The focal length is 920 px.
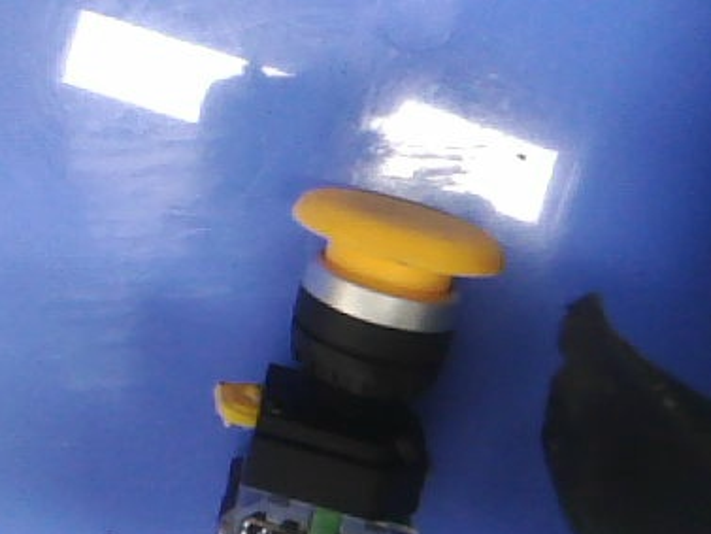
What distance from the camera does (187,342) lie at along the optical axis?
19.2cm

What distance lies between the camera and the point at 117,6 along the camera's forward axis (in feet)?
0.592

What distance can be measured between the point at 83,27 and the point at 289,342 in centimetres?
7.7

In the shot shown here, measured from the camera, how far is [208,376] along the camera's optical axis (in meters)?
0.193

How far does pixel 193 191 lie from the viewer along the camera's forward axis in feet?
0.614

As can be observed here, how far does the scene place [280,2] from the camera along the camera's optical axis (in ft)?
0.596

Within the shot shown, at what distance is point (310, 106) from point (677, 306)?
0.271 feet

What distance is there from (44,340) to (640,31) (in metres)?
0.135

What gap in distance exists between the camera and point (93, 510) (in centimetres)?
19.7

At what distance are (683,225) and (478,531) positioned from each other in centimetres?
7.4

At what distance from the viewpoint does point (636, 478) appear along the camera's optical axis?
0.095 m

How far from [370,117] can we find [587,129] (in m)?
0.042

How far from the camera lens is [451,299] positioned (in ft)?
0.552

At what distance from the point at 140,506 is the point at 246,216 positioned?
6.6 centimetres

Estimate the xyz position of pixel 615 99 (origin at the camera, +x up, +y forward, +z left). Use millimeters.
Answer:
(33, 186, -50)

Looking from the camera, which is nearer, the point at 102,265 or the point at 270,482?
the point at 270,482

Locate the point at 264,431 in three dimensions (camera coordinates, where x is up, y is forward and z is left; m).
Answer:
(-0.029, 0.167, 0.016)

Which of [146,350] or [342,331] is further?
[146,350]

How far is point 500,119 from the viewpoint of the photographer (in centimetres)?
18.6

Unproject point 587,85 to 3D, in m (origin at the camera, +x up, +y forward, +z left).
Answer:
(0.036, 0.185, -0.045)
